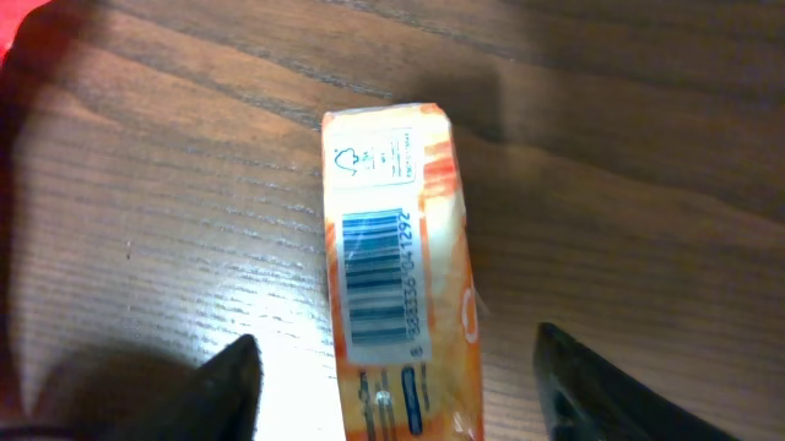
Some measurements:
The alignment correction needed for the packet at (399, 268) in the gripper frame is 0.002 metres right and 0.032 metres up.
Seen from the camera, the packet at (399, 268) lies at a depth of 0.075 metres.
